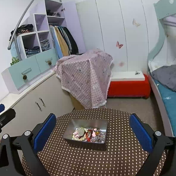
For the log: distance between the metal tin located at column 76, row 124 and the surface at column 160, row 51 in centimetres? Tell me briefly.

~166.5 centimetres

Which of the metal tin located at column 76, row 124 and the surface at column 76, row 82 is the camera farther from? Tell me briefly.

Farther: the surface at column 76, row 82

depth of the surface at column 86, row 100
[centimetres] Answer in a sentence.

The surface at column 86, row 100 sits about 117.9 centimetres away.

